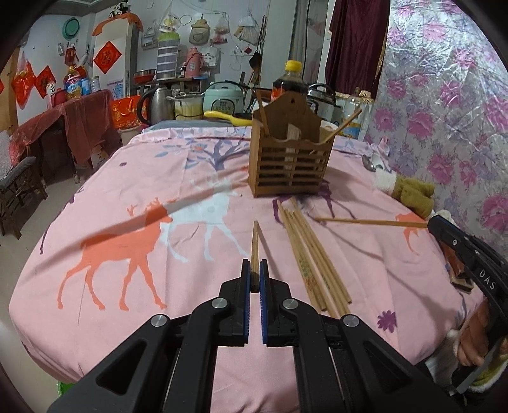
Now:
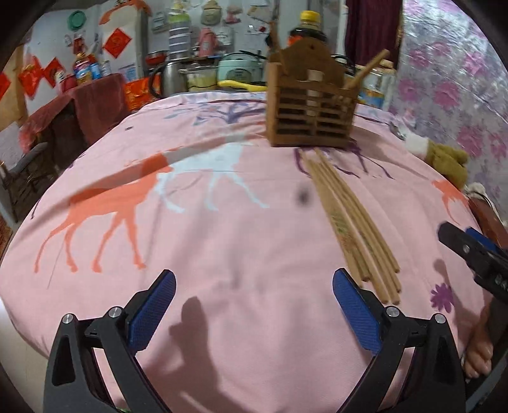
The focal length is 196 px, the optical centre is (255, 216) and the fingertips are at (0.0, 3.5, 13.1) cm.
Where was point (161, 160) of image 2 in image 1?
[162, 211]
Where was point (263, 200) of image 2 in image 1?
[247, 251]
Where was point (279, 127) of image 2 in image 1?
[260, 180]
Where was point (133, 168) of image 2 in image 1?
[138, 217]
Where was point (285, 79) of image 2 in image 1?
[266, 140]
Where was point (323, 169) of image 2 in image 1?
[295, 219]
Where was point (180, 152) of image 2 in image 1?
[177, 203]
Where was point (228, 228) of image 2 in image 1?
[223, 275]
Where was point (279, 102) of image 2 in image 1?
[260, 159]
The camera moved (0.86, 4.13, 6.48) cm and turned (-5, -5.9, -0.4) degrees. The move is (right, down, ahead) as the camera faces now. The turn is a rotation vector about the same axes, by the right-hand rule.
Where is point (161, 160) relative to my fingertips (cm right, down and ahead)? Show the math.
In image 1: (162, 211)
Lens distortion: too large to triangulate
Estimated depth ≈ 24.3 cm
Right of the camera ≈ -13.1 cm
Down from the camera ≈ -7.7 cm
From the fingertips = (right, down, depth) - fingertips = (-13.1, -7.7, 24.3) - (0.0, 3.5, 13.1) = (-13.1, -11.2, 11.2) cm
Between the fingers? no
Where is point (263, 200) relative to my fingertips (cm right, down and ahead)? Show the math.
In image 1: (247, 251)
Lens distortion: small
Corrected for the turn = (247, 251) rotated by (5, 5.9, 0.4) degrees = (267, 234)
Parallax in y = 234 - 200 = 34 px
Pixels from centre = 234 - 216 = 18 px
Depth = (focal length * move down - pixels from centre * move ahead) / parallax = (196 * 4.13 - 18 * 6.48) / 34 = (809.48 - 116.64) / 34 = 692.84 / 34 = 20.4 cm
Right of the camera = (x - centre x) * depth / focal length = (263 - 255) * 20.4 / 196 = 0.8 cm
Down from the camera = (y - centre y) * depth / focal length = (200 - 216) * 20.4 / 196 = -1.7 cm
From the fingertips = (right, down, depth) - fingertips = (0.8, -1.7, 20.4) - (0.0, 3.5, 13.1) = (0.8, -5.2, 7.3) cm
Between the fingers? no
